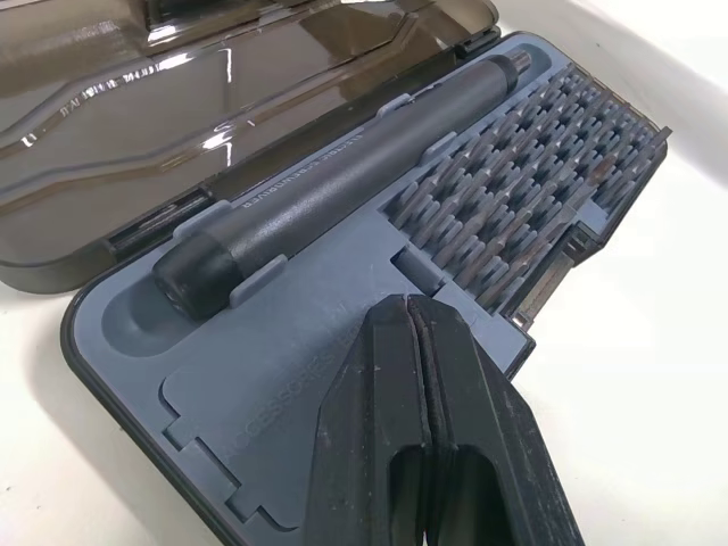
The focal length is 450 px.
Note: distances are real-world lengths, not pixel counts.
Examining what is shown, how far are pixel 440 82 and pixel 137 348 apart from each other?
0.127 metres

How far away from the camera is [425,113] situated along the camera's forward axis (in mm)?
141

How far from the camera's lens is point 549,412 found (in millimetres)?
127

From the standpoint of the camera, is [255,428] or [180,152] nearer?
[255,428]

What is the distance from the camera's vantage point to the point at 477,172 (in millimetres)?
138

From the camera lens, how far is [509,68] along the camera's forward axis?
161 mm

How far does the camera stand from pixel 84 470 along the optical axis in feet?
0.303

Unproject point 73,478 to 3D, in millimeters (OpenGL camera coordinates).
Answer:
(-60, -42, -91)

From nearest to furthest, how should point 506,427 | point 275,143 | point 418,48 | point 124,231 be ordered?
1. point 506,427
2. point 124,231
3. point 275,143
4. point 418,48

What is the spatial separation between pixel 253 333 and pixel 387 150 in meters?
0.065

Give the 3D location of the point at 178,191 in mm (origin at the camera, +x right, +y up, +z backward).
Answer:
(-52, 23, -125)

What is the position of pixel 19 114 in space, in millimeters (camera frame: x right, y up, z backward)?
(-94, 44, -121)

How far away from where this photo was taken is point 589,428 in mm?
127

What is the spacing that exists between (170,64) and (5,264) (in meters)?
0.083

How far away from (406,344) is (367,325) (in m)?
0.014

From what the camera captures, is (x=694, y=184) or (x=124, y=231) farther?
(x=694, y=184)

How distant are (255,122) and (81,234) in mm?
61

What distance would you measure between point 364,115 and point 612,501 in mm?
135

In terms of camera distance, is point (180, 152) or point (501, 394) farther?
point (180, 152)

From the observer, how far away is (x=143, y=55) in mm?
145

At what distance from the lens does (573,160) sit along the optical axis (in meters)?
0.149

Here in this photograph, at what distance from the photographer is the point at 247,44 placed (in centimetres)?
16.0

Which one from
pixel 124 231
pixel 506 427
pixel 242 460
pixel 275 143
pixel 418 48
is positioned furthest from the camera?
pixel 418 48
